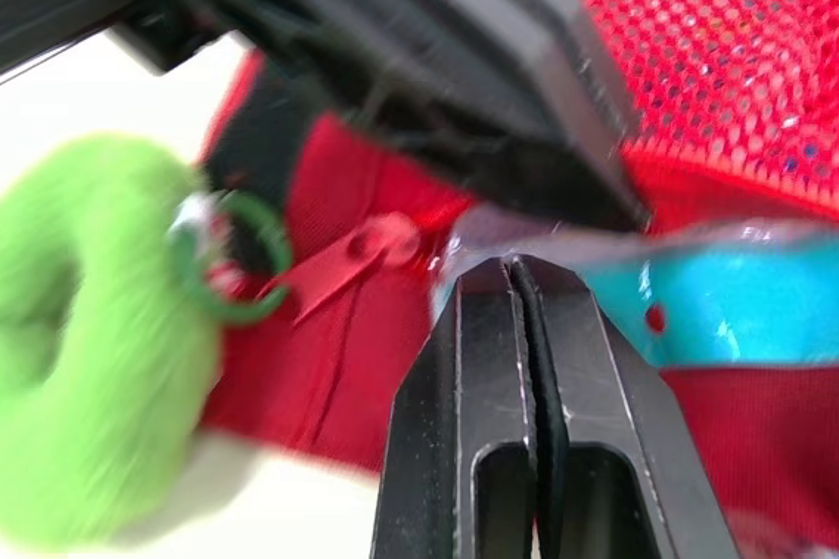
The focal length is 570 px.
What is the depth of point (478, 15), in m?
0.072
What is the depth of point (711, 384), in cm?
9.1
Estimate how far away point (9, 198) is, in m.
0.113
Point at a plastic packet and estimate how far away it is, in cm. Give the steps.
Pixel: (761, 291)
Opposite edges: (672, 364), (679, 233)
Apparent size = √((679 − 672)² + (364 − 233)²) = 131 px
Physical size ≈ 2.2 cm
Depth = focal length × physical size ÷ apparent size = 570 × 2.2 ÷ 131 = 9.6 cm
